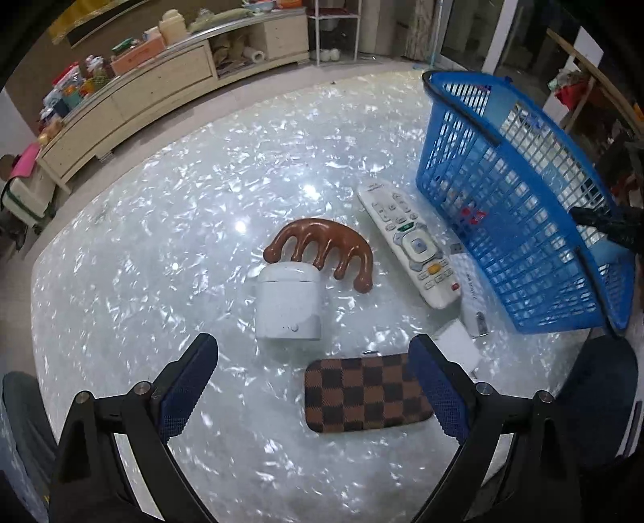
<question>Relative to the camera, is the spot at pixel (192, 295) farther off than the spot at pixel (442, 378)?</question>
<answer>yes</answer>
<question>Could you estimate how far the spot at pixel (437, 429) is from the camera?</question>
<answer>approx. 6.7 inches</answer>
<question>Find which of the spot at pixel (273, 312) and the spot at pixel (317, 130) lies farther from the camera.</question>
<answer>the spot at pixel (317, 130)</answer>
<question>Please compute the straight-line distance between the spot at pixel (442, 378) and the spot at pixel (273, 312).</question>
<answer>approx. 5.3 inches</answer>
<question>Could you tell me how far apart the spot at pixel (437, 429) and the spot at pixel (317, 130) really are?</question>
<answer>approx. 14.8 inches</answer>
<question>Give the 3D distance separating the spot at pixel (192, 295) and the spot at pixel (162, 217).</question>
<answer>approx. 4.6 inches</answer>
